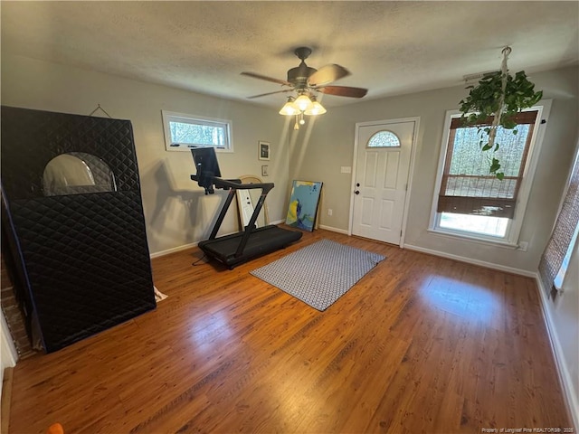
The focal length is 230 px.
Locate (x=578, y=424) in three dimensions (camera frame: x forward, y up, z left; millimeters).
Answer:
(1213, -1093, -1522)

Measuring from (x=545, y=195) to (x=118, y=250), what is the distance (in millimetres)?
4357

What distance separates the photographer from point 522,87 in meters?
1.75

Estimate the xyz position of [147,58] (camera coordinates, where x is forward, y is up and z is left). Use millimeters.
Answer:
(2164, 1491, 1339)

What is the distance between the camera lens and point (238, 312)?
85.4 inches

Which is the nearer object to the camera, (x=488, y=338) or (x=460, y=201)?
(x=488, y=338)

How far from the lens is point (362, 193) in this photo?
13.3ft

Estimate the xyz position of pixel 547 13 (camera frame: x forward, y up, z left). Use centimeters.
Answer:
(146, 129, -164)

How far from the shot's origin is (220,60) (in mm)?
2213

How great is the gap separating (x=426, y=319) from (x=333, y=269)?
1130 millimetres

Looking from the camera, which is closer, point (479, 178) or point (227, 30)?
point (227, 30)

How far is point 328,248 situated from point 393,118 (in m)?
2.20

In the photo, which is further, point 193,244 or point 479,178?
point 193,244

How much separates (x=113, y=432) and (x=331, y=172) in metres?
4.11

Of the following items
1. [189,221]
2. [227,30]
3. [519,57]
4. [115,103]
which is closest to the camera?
[227,30]

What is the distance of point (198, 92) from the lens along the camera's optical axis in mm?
3295

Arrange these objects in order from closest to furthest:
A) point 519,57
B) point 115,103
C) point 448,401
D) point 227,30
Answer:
point 448,401 < point 227,30 < point 519,57 < point 115,103

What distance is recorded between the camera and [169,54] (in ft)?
6.88

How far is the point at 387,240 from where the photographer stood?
3.89 meters

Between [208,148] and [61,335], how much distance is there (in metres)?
2.16

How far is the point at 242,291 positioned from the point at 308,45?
7.89 ft

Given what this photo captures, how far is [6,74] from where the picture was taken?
2094mm

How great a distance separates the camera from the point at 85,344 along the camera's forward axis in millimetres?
1782
